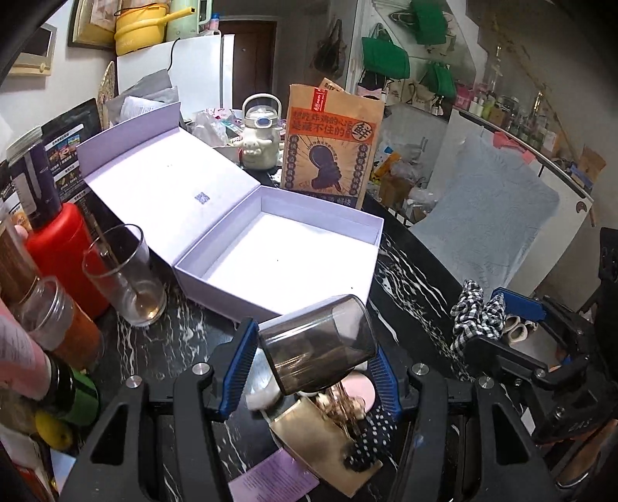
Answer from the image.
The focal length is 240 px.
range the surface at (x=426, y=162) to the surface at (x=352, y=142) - 80.1 in
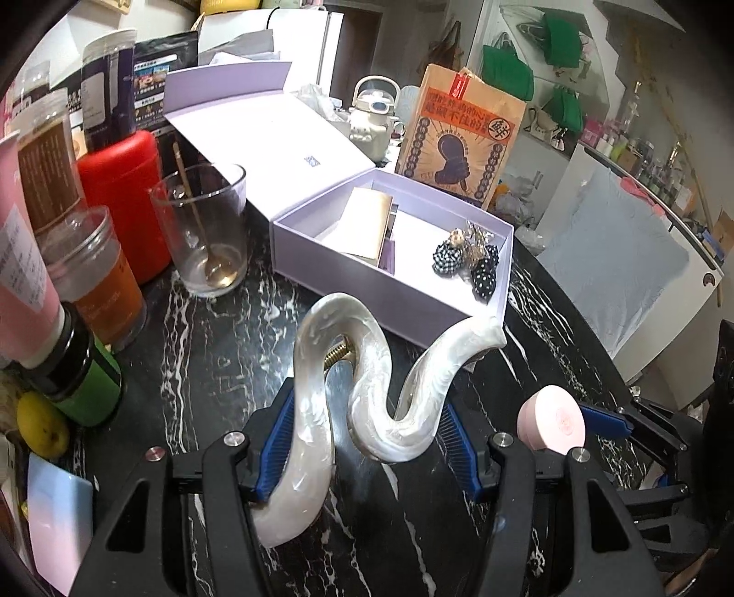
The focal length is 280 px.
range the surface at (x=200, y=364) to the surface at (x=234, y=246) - 4.2 in
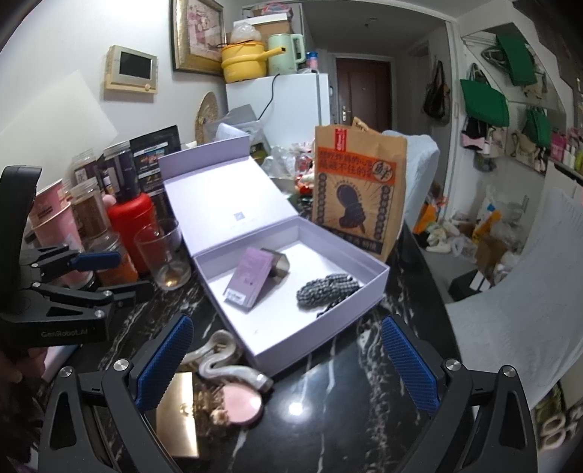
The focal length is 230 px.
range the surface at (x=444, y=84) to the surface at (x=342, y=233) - 85.2 in
